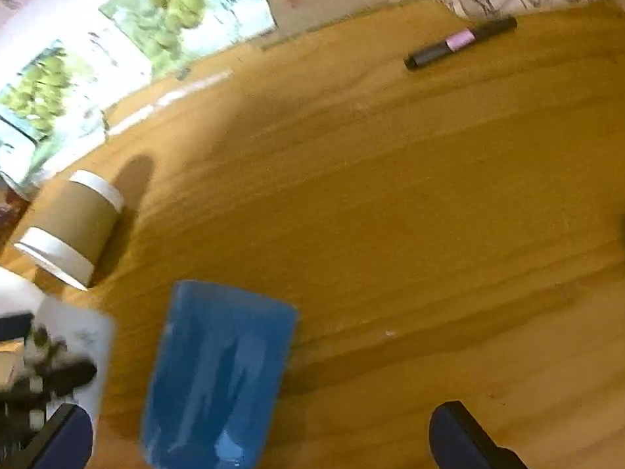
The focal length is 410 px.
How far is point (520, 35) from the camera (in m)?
0.24
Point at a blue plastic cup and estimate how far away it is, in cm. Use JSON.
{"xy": [224, 339], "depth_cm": 19.3}
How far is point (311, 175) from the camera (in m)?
0.27
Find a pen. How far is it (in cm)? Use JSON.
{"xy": [505, 24], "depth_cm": 23.6}
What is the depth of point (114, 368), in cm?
28.9
